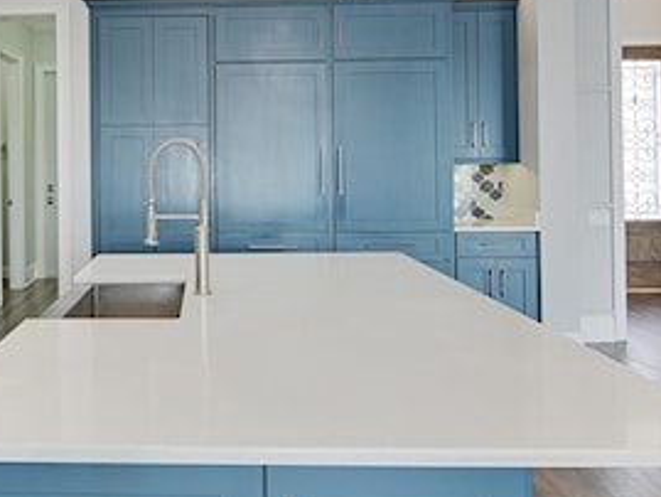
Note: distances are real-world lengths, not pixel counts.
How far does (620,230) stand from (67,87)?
3.86 meters

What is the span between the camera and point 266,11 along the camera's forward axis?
513cm

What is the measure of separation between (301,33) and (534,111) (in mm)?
1636

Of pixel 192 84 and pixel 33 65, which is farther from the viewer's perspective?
pixel 33 65

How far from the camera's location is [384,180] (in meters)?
5.34

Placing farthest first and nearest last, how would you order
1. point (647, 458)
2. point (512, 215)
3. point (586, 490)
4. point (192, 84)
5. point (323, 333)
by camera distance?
point (512, 215) → point (192, 84) → point (586, 490) → point (323, 333) → point (647, 458)

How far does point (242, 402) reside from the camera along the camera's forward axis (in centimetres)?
151

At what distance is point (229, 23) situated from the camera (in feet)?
16.7

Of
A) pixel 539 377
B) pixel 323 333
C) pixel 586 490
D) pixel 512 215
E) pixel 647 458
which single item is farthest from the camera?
pixel 512 215

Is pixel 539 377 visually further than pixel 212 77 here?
No

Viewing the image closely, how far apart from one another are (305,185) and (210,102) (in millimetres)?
826

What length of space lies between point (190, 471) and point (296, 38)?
13.6 ft

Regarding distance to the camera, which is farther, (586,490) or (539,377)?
(586,490)

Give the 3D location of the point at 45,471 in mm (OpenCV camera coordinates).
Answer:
(-494, 386, 1374)

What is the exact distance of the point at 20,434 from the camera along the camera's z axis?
4.19 ft

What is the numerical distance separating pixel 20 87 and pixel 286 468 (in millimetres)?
7077

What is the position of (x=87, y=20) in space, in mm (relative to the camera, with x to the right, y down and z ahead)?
(-1605, -1507, 5036)

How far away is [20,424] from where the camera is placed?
1327 mm

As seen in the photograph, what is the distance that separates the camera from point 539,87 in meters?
5.56

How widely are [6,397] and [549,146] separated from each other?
4693mm

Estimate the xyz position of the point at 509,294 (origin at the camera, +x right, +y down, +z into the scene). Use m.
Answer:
(1.11, 0.27, 5.64)

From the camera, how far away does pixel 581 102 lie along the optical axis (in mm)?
5913

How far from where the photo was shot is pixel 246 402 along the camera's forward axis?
1.51 metres
